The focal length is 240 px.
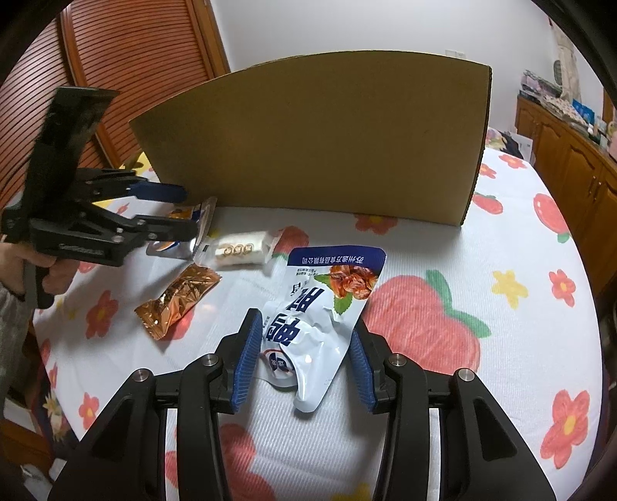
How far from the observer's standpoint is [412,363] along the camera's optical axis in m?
0.072

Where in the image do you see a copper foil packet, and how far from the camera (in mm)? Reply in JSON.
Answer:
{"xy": [177, 300], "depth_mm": 142}

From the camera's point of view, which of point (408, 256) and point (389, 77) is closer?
point (389, 77)

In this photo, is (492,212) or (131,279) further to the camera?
(131,279)

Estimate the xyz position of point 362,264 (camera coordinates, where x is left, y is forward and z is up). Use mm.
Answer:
(-30, 115, -5)

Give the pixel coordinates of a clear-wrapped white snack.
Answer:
[241,249]

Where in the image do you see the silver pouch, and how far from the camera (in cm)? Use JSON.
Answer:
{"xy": [184, 248], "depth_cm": 18.7}

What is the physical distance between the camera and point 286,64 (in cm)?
10.4

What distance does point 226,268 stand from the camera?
0.169m

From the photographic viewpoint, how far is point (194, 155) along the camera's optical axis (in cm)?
18.2

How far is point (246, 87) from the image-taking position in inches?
4.78

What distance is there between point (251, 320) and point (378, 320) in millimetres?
68

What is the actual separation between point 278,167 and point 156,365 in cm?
16.6

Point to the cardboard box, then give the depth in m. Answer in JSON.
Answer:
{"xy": [320, 142], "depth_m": 0.143}

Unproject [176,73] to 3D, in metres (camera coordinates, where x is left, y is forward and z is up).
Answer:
(0.566, 0.716, 0.815)

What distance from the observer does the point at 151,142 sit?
0.595ft

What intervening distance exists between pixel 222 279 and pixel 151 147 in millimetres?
161

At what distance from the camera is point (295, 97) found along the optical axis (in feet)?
0.396

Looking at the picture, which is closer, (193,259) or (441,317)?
(441,317)

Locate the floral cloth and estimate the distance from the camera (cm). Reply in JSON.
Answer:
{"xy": [442, 270], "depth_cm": 13.4}

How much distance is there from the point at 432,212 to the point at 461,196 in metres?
0.026

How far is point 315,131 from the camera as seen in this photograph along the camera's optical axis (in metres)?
0.137
